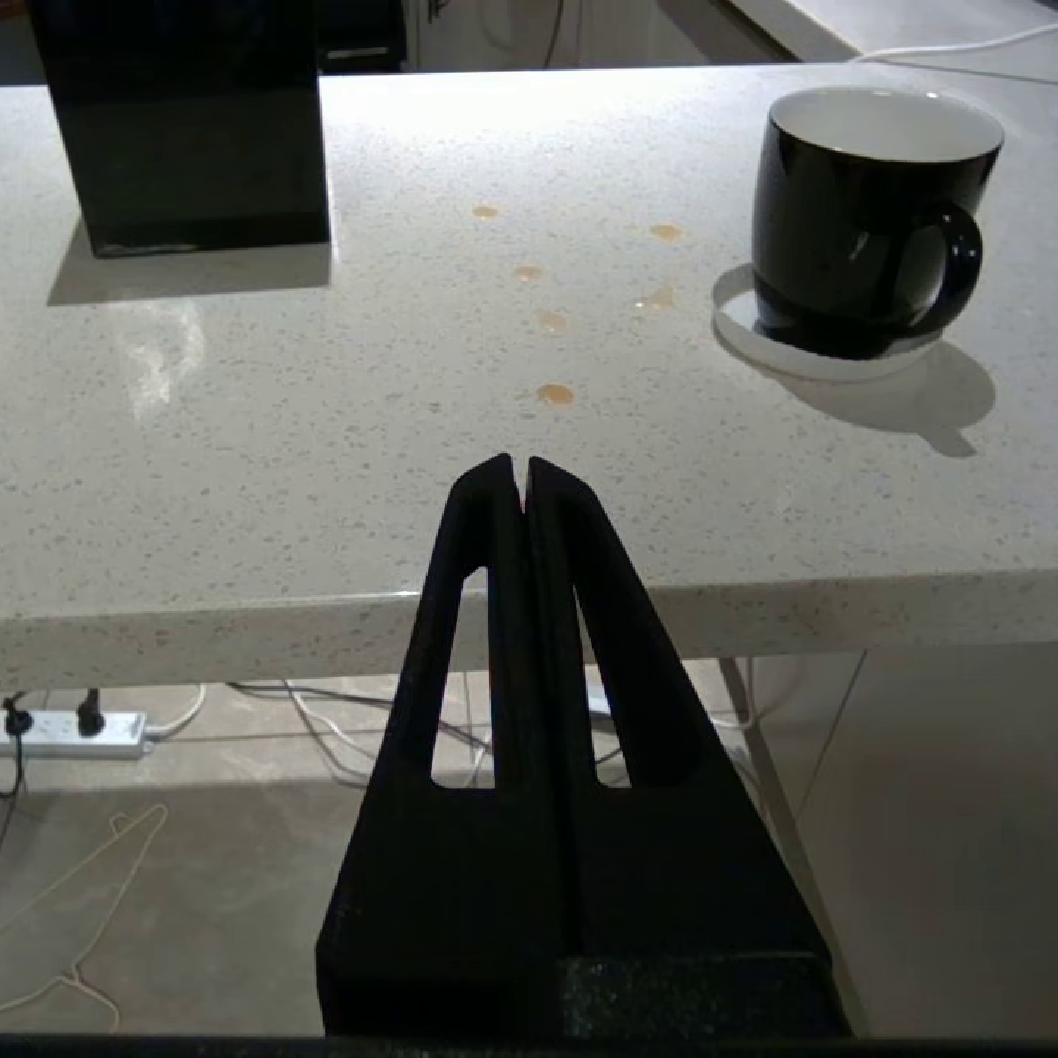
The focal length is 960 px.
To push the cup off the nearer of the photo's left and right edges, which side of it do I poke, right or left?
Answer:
left
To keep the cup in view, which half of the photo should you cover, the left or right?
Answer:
left
